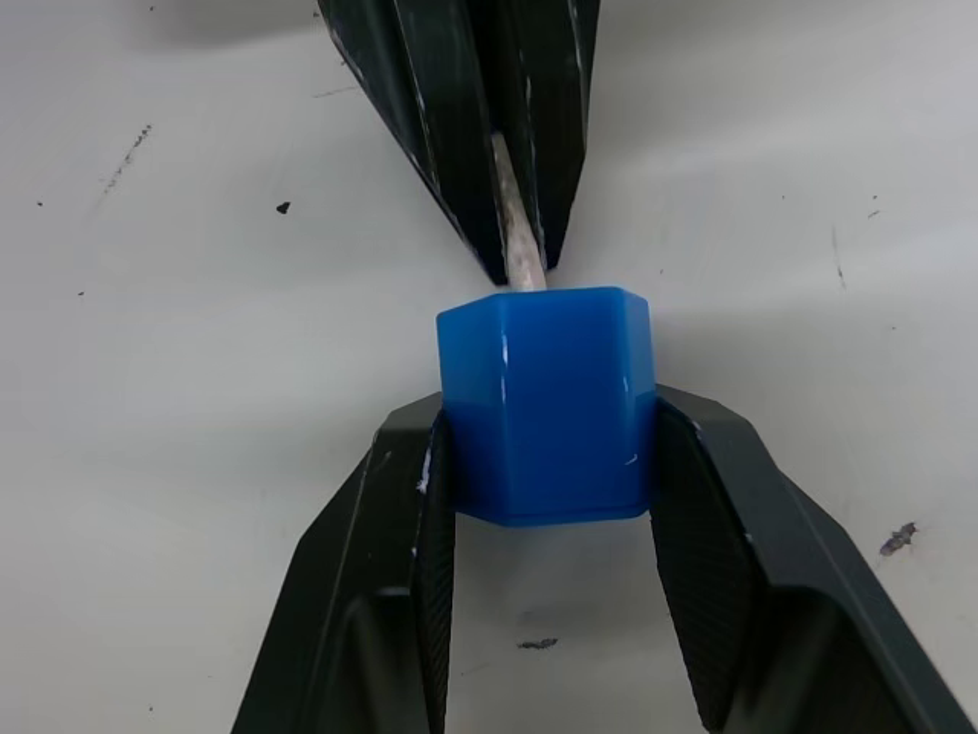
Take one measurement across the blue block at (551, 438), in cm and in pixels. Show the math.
Actual span ≈ 3.0 cm
Opposite edges: (541, 291), (558, 523)
Span in the image = √((558 − 541)² + (523 − 291)²) = 233 px
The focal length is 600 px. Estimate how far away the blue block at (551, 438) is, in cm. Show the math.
Depth = focal length × actual span / span in the image = 600 × 3.0 / 233 = 7.7 cm
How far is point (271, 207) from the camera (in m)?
0.11
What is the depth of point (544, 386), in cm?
7.8
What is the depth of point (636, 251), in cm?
10.4
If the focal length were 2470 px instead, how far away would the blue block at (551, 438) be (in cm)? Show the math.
Depth = focal length × actual span / span in the image = 2470 × 3.0 / 233 = 31.8 cm
